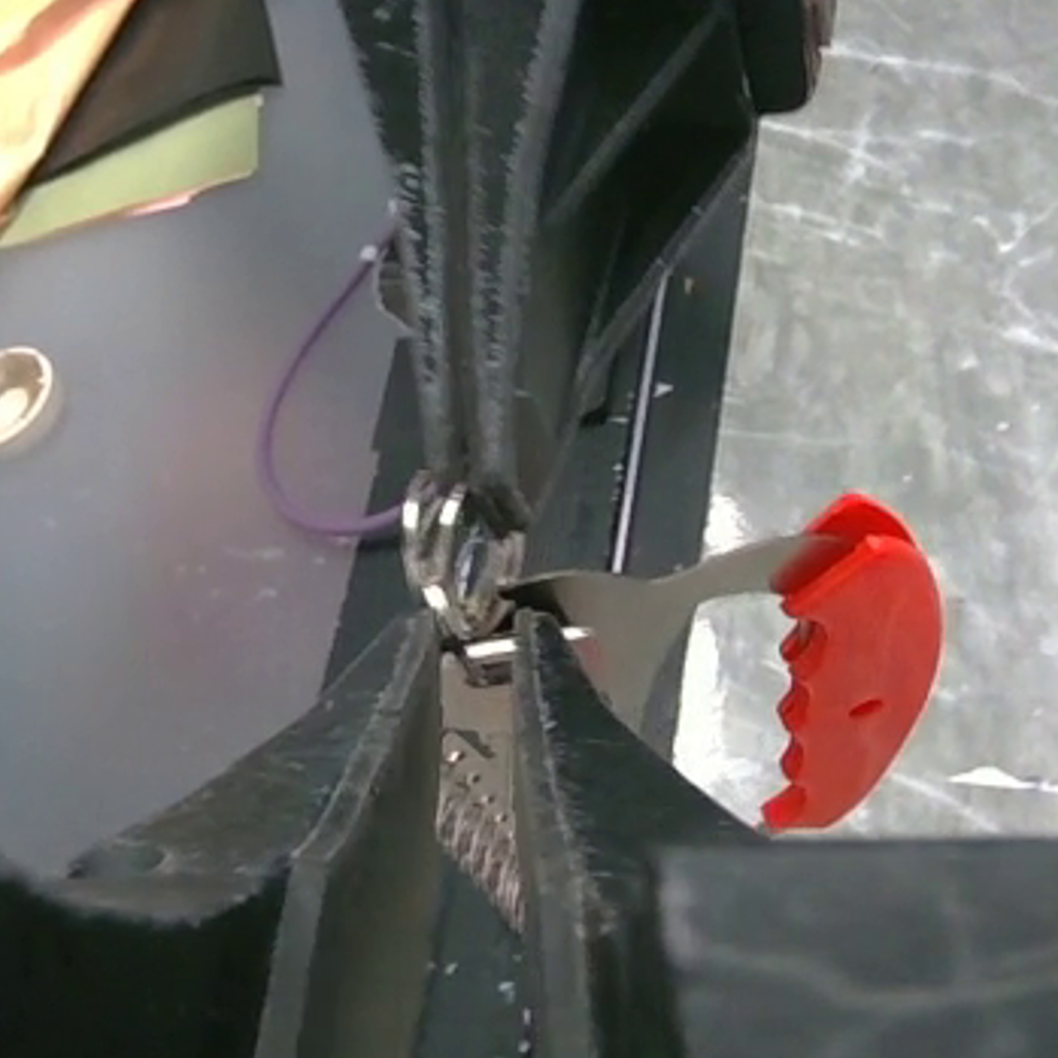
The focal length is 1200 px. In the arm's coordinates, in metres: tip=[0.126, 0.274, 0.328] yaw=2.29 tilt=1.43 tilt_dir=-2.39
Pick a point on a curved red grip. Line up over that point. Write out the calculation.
Curved red grip: at (865, 601)
Where the gripper would land: (475, 642)
Offset right in the image ≈ 0.049 m
Offset up in the image ≈ 0.021 m
Image right, in the arm's axes = (cos(yaw), sin(yaw)) = (cos(2.29), sin(2.29)) = (-0.659, 0.752)
Image up, in the arm's axes = (-sin(yaw), cos(yaw)) = (-0.752, -0.659)
Move = offset right × image right + offset up × image up = 0.049 × (-0.659, 0.752) + 0.021 × (-0.752, -0.659) = (-0.048, 0.023) m
Target = tip + move = (0.126, 0.274) + (-0.048, 0.023) = (0.078, 0.297) m
Length of the move = √((-0.048)² + 0.023²) = 0.053 m
Lined up already (within 0.02 m)? 0.053 ≥ 0.02, so no
